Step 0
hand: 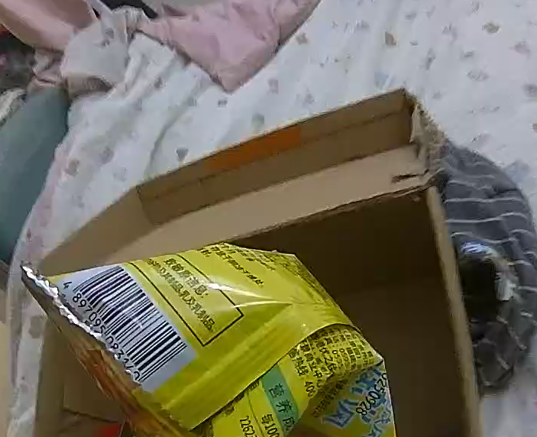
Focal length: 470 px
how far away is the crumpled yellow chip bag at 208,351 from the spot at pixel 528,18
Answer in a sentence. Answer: The actual distance between the spot at pixel 528,18 and the crumpled yellow chip bag at 208,351 is close to 588mm.
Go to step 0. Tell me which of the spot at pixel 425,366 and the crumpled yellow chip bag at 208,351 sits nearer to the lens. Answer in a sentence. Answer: Of the spot at pixel 425,366 and the crumpled yellow chip bag at 208,351, the lower depth value goes to the crumpled yellow chip bag at 208,351.
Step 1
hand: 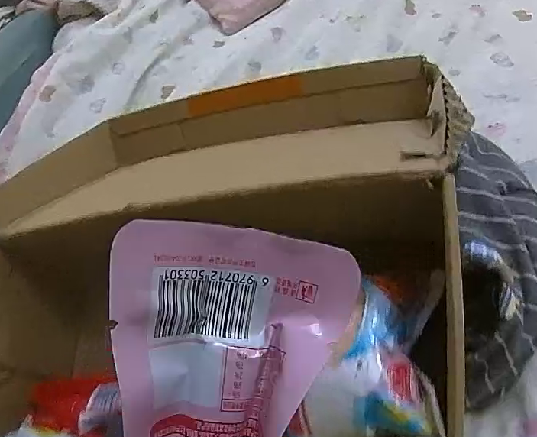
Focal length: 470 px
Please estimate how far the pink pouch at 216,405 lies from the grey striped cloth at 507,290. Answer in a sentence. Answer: Measured point to point, the pink pouch at 216,405 and the grey striped cloth at 507,290 are 179mm apart.
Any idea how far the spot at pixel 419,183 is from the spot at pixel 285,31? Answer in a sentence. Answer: The vector from the spot at pixel 419,183 to the spot at pixel 285,31 has a length of 478mm.
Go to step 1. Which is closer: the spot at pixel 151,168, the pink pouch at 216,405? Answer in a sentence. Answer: Between the pink pouch at 216,405 and the spot at pixel 151,168, the nearer to the camera turns out to be the pink pouch at 216,405.
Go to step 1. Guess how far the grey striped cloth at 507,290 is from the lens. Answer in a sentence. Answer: The distance from the camera to the grey striped cloth at 507,290 is 216mm.
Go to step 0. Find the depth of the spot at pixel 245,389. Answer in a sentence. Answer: Measured from the camera, the spot at pixel 245,389 is 94mm away.
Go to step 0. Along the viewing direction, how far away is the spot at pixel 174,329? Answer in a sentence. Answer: Judging by eye, the spot at pixel 174,329 is 96mm from the camera.
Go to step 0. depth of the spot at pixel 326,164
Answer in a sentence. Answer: The spot at pixel 326,164 lies at roughly 421mm from the camera.
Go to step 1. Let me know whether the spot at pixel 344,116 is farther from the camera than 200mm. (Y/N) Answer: Y
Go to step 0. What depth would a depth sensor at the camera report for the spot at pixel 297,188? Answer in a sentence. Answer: The range from the camera to the spot at pixel 297,188 is 363mm.
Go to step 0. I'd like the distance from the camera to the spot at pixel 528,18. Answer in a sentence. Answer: The camera's distance to the spot at pixel 528,18 comes out to 483mm.
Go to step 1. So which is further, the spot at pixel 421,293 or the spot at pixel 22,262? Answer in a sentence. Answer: Checking the spot at pixel 421,293 against the spot at pixel 22,262, the farther from the camera turns out to be the spot at pixel 22,262.
